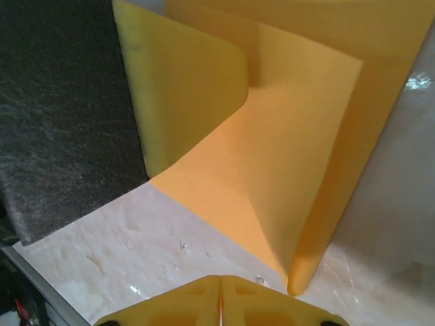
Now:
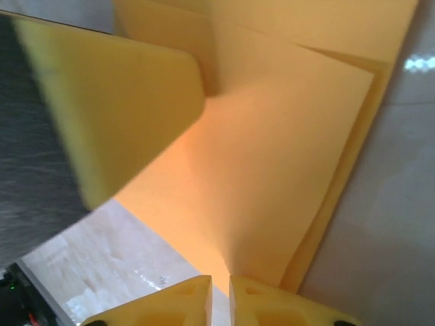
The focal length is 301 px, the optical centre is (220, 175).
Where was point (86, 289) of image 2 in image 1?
[90, 266]
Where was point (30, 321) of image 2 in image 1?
[16, 307]
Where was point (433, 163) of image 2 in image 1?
[432, 125]
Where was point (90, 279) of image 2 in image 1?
[96, 254]
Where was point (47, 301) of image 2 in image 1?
[39, 285]
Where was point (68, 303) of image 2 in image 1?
[64, 284]
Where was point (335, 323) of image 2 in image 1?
on the gripper
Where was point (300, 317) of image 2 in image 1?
on the gripper
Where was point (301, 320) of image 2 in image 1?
on the gripper
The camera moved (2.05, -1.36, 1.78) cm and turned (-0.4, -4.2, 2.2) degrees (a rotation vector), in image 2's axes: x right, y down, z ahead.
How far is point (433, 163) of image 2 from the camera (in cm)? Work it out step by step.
Match in image 1: (432, 125)
Lens distortion: small
Without the rotation = (432, 125) rotated by (0.4, 4.2, -2.2) degrees = (465, 111)
Disparity in y = 111 - 163 = -52 px
Pixels from centre = 111 - 175 = -64 px
Depth = (focal length × move down - pixels from centre × move ahead) / disparity = (301 × (-1.36) - (-64) × 1.78) / (-52) = (-409.36 - (-113.92)) / (-52) = -295.44 / (-52) = 5.7 cm
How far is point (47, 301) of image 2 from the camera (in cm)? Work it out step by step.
Match in image 1: (39, 285)
Lens distortion: small
Without the rotation = (39, 285) rotated by (0.4, 4.2, -2.2) degrees = (72, 285)
Disparity in x = 72 - 47 = 25 px
Pixels from centre = 72 - 220 = -148 px
Depth = (focal length × move right - pixels from centre × move ahead) / disparity = (301 × 2.05 - (-148) × 1.78) / 25 = (617.05 - (-263.44)) / 25 = 880.49 / 25 = 35.2 cm
